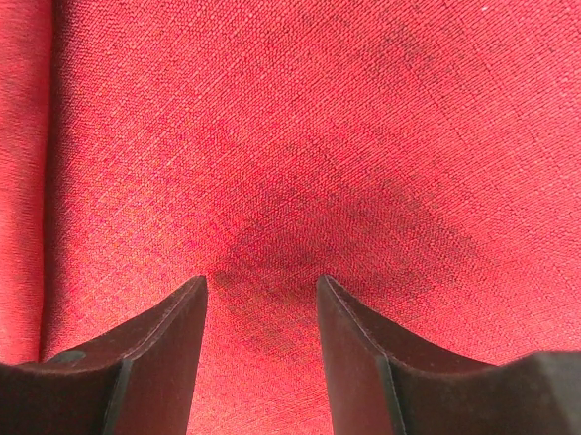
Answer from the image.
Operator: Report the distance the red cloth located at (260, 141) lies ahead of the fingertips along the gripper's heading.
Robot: 0.028 m
